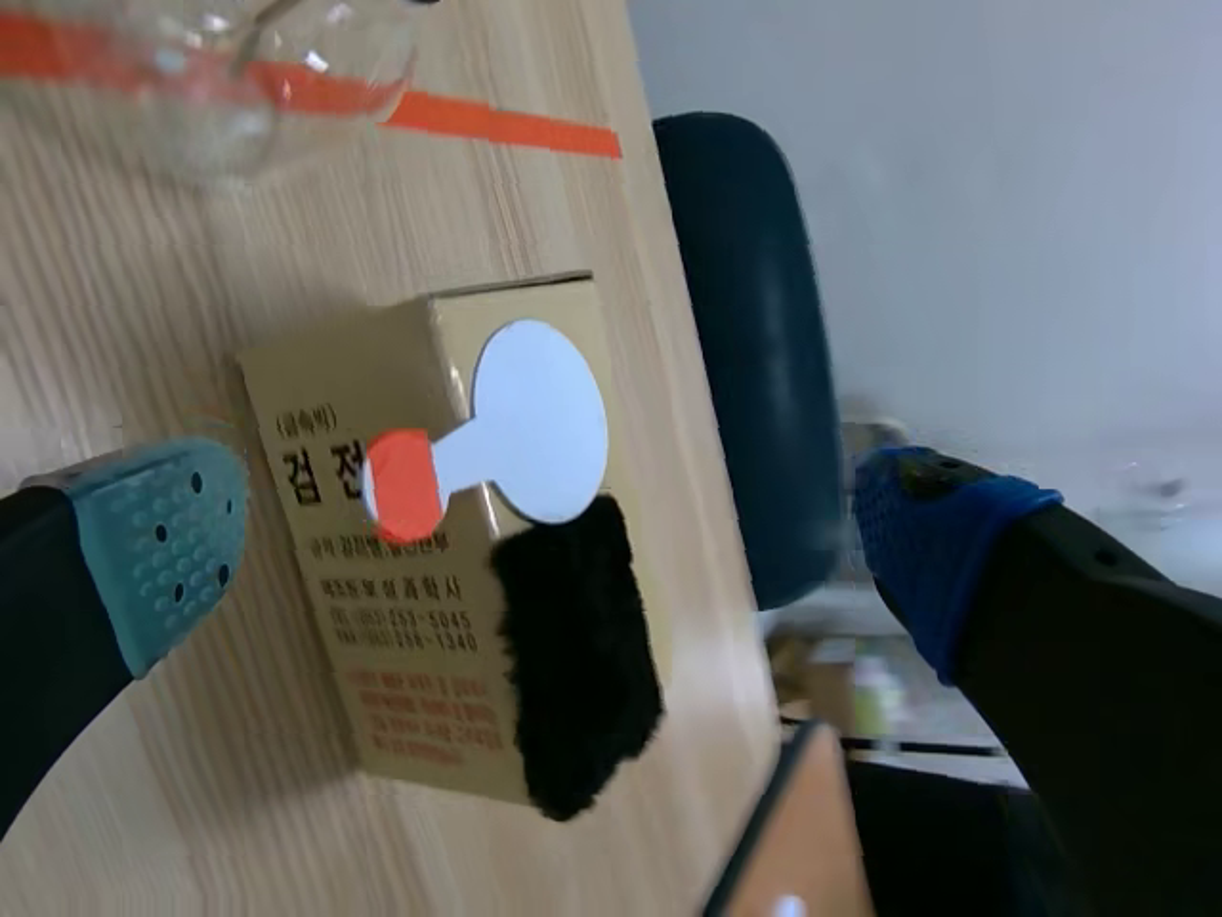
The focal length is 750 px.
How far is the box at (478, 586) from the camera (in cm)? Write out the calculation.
Real size: about 17.2 cm
Edge pixels: (412, 302), (528, 799)
Size in the image = sqrt((528 - 412)^2 + (799 - 302)^2) = 510 px
Distance = focal length * real size / size in the image = 750 * 17.2 / 510 = 25.3 cm
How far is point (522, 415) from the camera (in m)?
0.25
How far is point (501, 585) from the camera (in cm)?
24.2
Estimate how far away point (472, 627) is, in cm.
25.3
